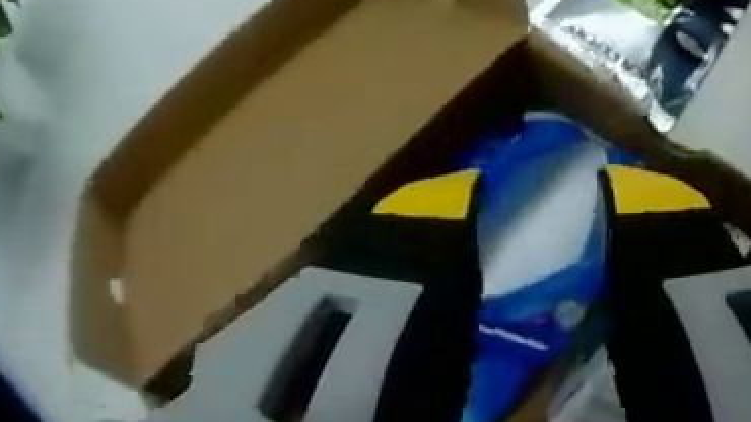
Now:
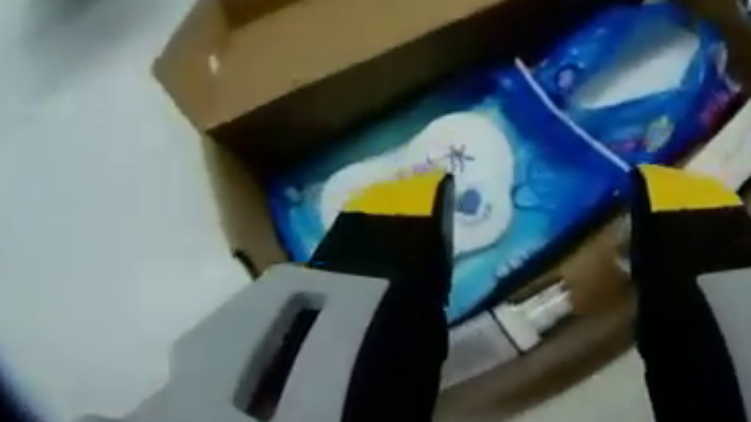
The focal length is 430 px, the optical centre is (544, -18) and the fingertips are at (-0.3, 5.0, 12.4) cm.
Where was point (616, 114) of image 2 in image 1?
[518, 300]
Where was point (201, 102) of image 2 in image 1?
[123, 357]
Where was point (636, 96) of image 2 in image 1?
[536, 277]
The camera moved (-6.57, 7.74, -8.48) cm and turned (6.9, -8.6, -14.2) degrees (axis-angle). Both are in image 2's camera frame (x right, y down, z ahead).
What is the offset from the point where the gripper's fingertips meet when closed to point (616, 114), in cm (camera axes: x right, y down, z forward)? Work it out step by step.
In image 1: (518, 300)
Lens distortion: too large to triangulate
Depth ≈ 21.9 cm
Right of the camera ≈ 3.8 cm
Down from the camera ≈ 7.0 cm
From the fingertips = (right, down, depth) - fingertips = (3.8, 7.0, 21.9) - (-0.3, 5.0, 12.4) = (4.1, 2.0, 9.5) cm
Would the fingertips close on that exact spot? no
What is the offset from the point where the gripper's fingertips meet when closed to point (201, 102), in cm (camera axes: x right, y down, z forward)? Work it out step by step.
In image 1: (123, 357)
Lens distortion: too large to triangulate
Depth ≈ 15.8 cm
Right of the camera ≈ -17.2 cm
Down from the camera ≈ 6.0 cm
From the fingertips = (right, down, depth) - fingertips = (-17.2, 6.0, 15.8) - (-0.3, 5.0, 12.4) = (-16.9, 1.0, 3.4) cm
Would the fingertips close on that exact spot? no
